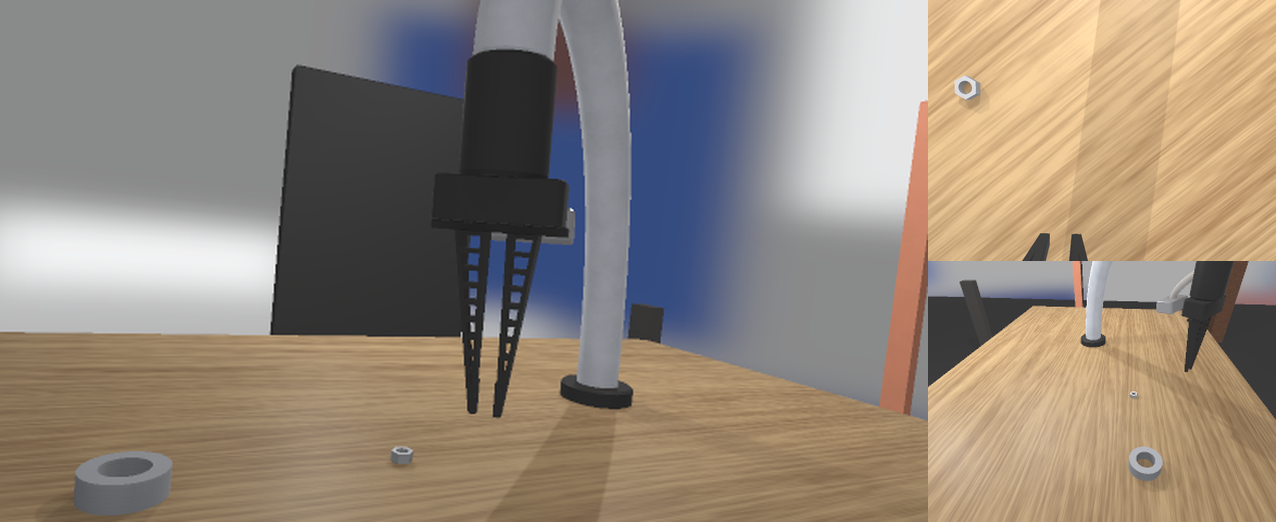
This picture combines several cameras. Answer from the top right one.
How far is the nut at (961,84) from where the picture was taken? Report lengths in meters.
0.171 m
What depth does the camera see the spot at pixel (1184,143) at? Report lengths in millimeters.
200 mm
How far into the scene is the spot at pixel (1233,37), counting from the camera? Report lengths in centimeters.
19.6 cm
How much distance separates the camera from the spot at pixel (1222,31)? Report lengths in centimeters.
19.4 cm
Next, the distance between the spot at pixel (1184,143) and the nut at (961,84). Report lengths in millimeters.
190 mm
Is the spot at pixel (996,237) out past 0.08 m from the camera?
yes
